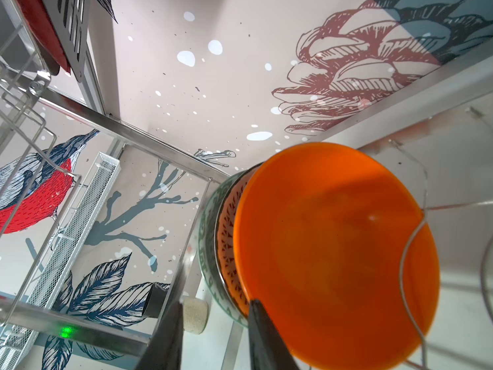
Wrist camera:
Q: If a crop mistakenly cut the part of the plain orange bowl located at (x=329, y=215) out of the photo, which half was removed, left or right?
a) right
b) left
A: a) right
Q: If the arm reached for the image centre instead of the plain orange bowl located at (x=329, y=215), which way would it be off from the plain orange bowl located at (x=329, y=215), right or left?
a) right
b) left
A: b) left
